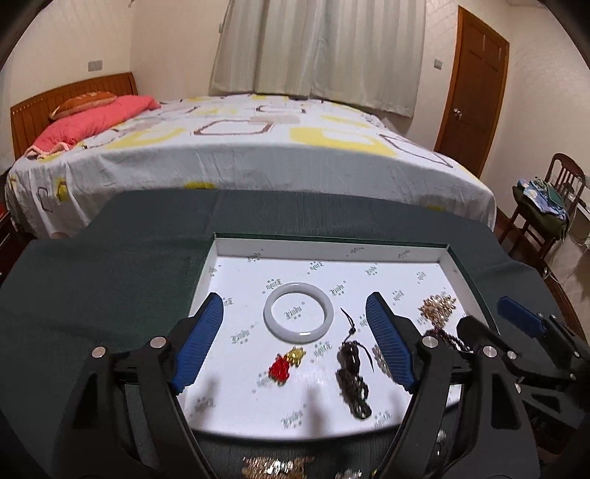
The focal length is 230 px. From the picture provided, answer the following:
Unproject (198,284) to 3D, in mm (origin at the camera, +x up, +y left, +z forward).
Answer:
(-46, 95, 208)

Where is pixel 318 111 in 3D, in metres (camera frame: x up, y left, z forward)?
(0.623, -0.114, 0.994)

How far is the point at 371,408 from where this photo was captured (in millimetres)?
147

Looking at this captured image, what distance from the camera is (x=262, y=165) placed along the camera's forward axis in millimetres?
456

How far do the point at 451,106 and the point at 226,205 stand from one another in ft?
7.408

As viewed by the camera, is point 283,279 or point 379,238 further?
point 379,238

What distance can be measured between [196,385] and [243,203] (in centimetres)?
32.4

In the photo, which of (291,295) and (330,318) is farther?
(291,295)

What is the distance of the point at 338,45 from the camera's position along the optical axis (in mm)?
1211

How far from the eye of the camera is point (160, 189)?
1.462ft

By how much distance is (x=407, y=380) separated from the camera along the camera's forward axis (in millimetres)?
59

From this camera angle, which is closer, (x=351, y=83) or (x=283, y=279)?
(x=283, y=279)

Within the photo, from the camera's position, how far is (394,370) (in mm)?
71

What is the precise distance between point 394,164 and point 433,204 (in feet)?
0.506

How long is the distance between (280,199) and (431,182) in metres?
0.369

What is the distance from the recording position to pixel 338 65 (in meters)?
1.323

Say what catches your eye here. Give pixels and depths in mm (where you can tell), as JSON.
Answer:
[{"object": "dark bead string", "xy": [352, 376]}, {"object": "bed", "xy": [239, 147], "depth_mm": 445}, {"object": "white bangle", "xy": [271, 313]}, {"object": "dark green cloth", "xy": [110, 280], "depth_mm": 216}, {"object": "chair", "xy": [540, 216]}, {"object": "white-lined tray", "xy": [332, 247], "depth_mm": 275}]

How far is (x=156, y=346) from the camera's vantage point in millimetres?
65
